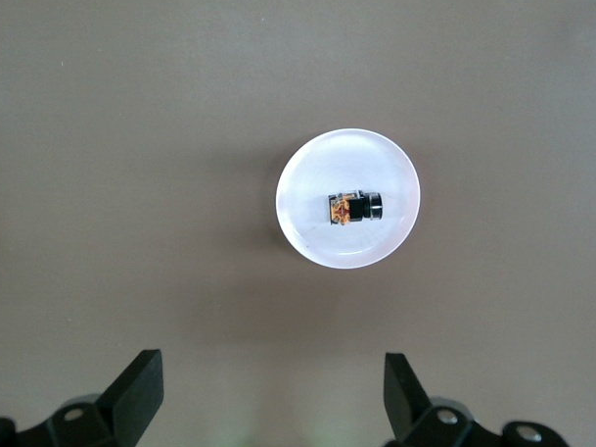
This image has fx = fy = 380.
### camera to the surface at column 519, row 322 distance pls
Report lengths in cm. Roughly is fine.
56 centimetres.

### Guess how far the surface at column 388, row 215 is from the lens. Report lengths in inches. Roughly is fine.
20 inches.

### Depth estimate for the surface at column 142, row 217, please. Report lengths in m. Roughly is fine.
0.50 metres.

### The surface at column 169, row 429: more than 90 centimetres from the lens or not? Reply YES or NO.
NO.

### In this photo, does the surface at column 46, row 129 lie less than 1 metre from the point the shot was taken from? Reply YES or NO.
YES.

